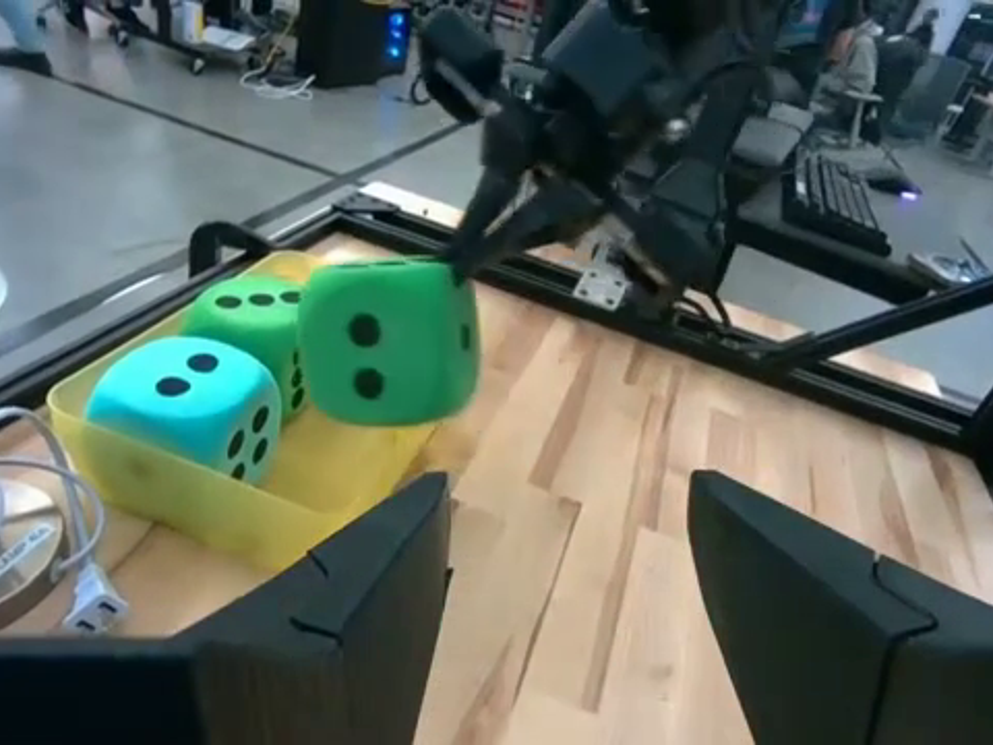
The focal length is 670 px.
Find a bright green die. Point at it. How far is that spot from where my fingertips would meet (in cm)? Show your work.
Where the fingertips would meet: pixel (577, 496), depth ~ 11.0 cm
Bright green die: pixel (392, 344), depth ~ 32.4 cm
Ahead = object depth - fingertip depth = 32.4 - 11.0 = 21.4 cm
Right of the fingertips ~ -6.9 cm
Down from the fingertips ~ -3.6 cm
Total distance = sqrt(ahead**2 + right**2 + down**2) = sqrt(21.4**2 + (-6.9)**2 + (-3.6)**2) = 22.8 cm
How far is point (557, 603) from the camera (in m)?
0.407
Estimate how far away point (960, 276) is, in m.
0.916
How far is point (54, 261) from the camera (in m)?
2.163
